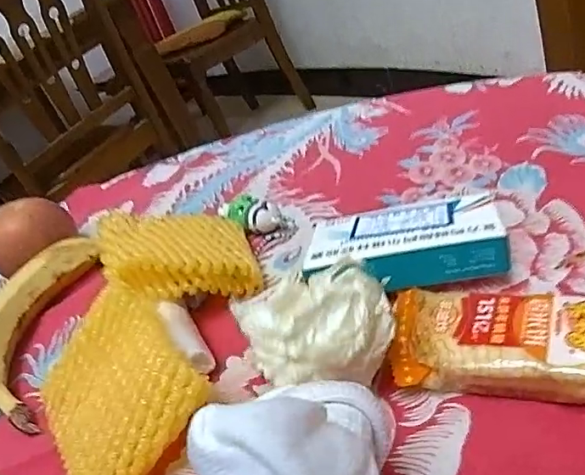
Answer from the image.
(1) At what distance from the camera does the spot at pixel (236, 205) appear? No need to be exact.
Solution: About 12 inches
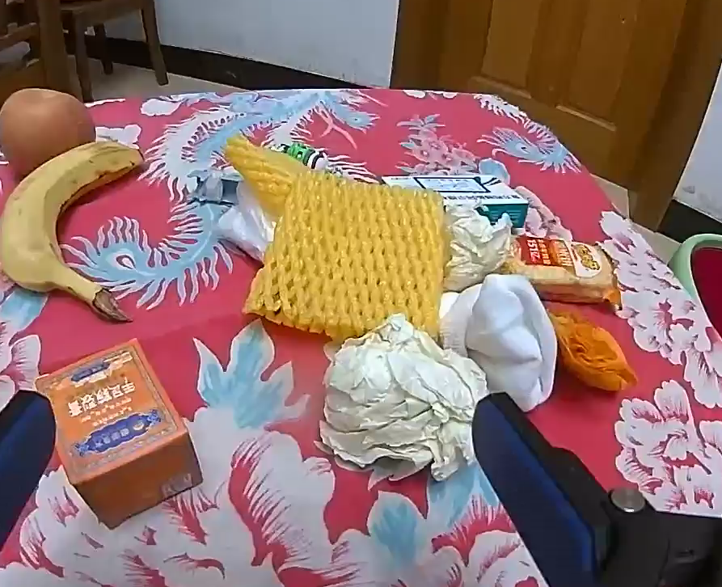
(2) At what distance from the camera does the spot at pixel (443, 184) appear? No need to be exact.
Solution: About 13 inches
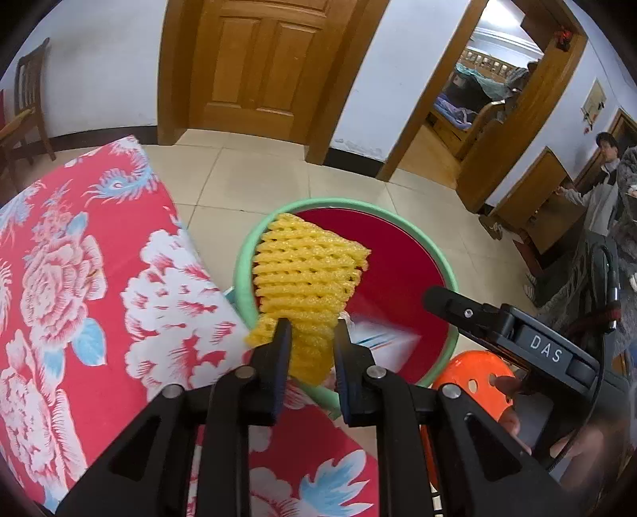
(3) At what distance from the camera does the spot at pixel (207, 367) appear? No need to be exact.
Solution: About 5 inches
